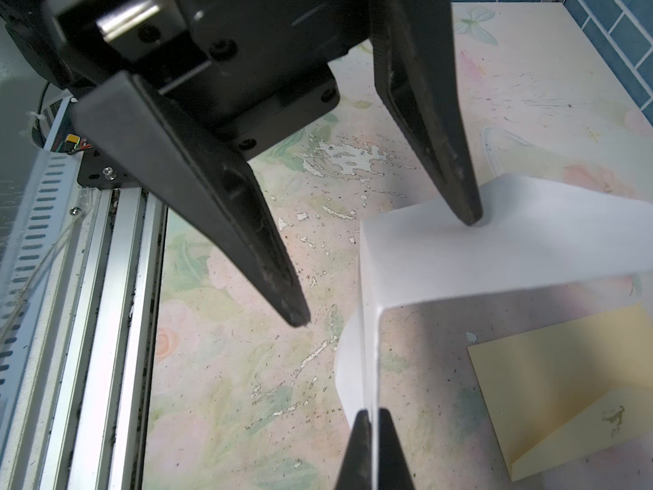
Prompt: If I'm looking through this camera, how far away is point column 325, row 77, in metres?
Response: around 0.125 m

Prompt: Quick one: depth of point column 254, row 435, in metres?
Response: around 0.272 m

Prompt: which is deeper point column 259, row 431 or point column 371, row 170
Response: point column 371, row 170

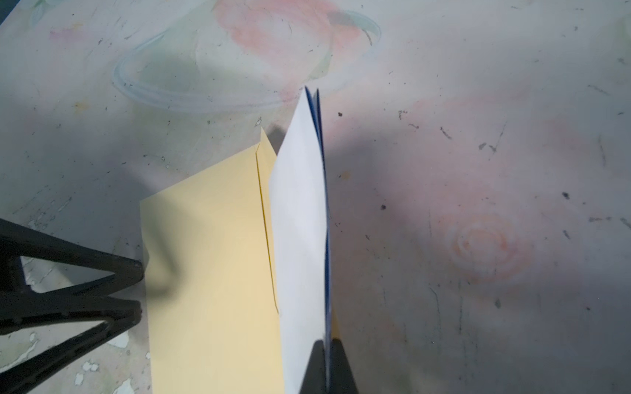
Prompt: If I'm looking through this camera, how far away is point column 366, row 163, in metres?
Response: around 0.166 m

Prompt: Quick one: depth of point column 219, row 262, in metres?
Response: around 0.172 m

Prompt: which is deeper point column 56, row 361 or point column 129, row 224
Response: point column 129, row 224

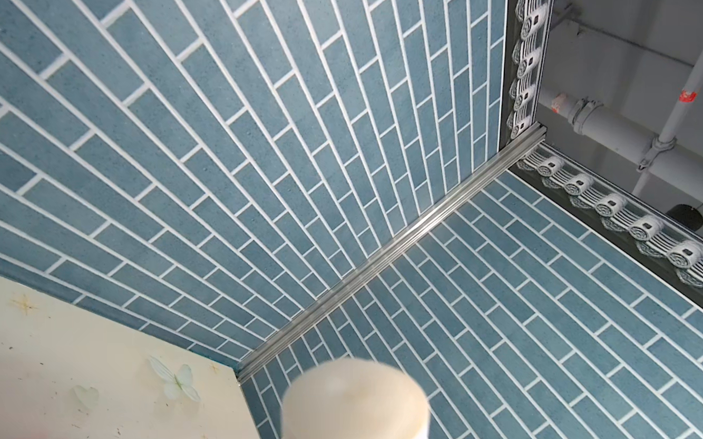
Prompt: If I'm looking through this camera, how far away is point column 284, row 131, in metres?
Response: around 0.578 m

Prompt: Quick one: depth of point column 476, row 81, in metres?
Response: around 0.740 m

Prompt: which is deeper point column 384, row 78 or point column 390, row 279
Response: point column 390, row 279

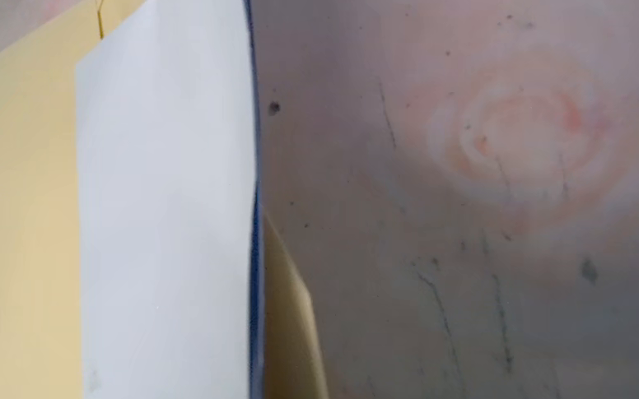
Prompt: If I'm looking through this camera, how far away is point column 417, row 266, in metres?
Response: around 0.125 m

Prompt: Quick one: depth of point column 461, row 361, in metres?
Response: around 0.121 m

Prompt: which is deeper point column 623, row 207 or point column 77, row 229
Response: point column 77, row 229

